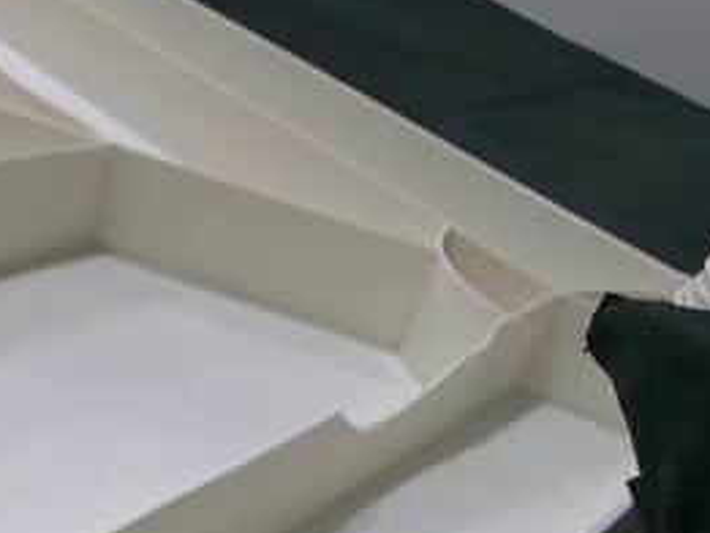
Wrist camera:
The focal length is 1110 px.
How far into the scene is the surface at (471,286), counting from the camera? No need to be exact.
30 centimeters
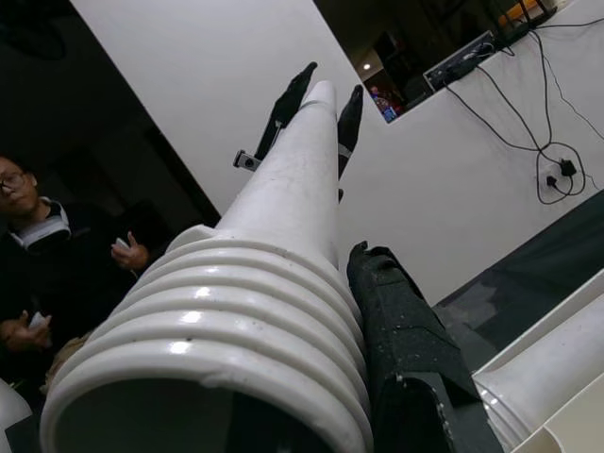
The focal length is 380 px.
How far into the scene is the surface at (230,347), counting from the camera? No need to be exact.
6 centimeters
